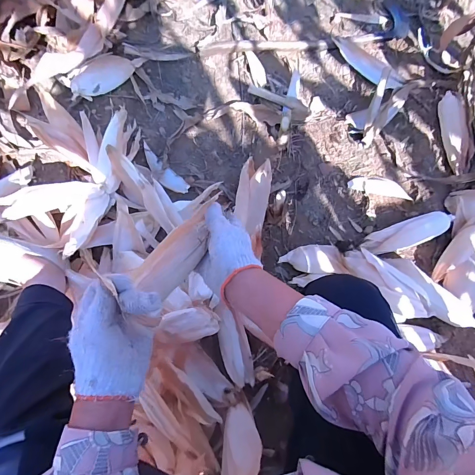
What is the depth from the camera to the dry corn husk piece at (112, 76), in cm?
85.2
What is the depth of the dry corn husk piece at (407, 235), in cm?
75.0
